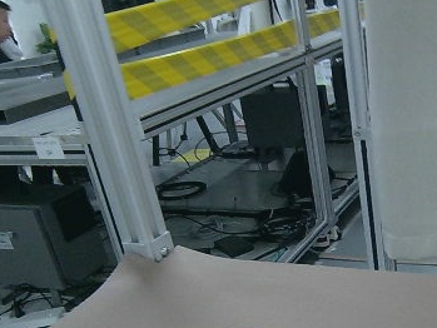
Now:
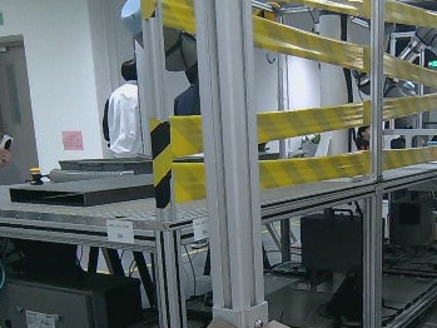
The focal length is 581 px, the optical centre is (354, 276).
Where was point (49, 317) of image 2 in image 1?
[3, 235]
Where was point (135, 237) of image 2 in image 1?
[65, 152]
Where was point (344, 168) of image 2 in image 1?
[268, 43]
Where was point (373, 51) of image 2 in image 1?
out of view
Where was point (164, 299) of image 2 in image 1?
[106, 210]
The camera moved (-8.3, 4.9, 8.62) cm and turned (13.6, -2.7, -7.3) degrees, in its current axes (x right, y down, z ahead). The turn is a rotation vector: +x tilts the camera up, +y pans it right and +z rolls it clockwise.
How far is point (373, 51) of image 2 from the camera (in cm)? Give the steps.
In image 1: out of view, so can't triangulate
Depth by eye ≈ 205.1 cm
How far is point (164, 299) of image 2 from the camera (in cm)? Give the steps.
In image 1: (106, 210)
Lens distortion: small
With the camera's turn undone = (106, 210) rotated by (-13.6, 2.7, 7.3) degrees = (140, 319)
Parallax in x = 140 - 164 = -24 px
Pixels from centre = 140 - 354 = -214 px
Depth = (focal length * move right - pixels from centre * move ahead) / parallax = (581 * (-8.3) - (-214) * 8.62) / (-24) = (-4822.3 - (-1844.68)) / (-24) = -2977.62 / (-24) = 124.1 cm
